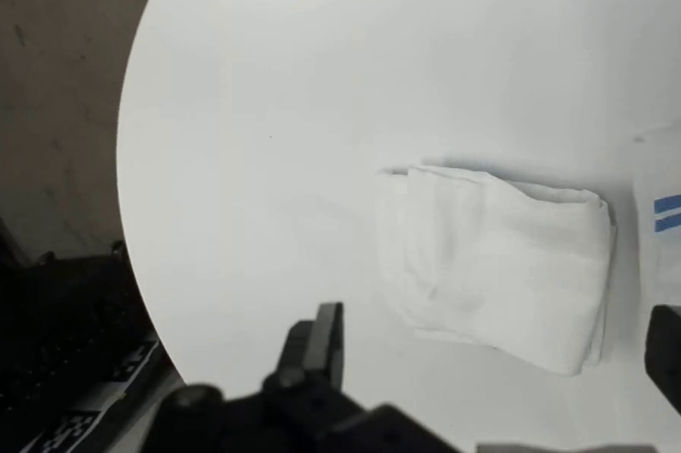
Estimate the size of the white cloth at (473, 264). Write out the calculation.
Real size ≈ 19.0 cm
Edge pixels: (378, 247), (605, 288)
Apparent size = √((605 - 378)² + (288 - 247)²) = 231 px
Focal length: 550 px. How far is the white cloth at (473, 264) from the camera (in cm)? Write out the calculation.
Depth = focal length · real size / apparent size = 550 · 19.0 / 231 = 45.2 cm
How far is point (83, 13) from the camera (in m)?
1.466
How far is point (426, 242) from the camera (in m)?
0.444
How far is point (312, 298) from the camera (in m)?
0.584
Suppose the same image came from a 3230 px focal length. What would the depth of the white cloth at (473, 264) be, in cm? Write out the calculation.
Depth = focal length · real size / apparent size = 3230 · 19.0 / 231 = 265.7 cm
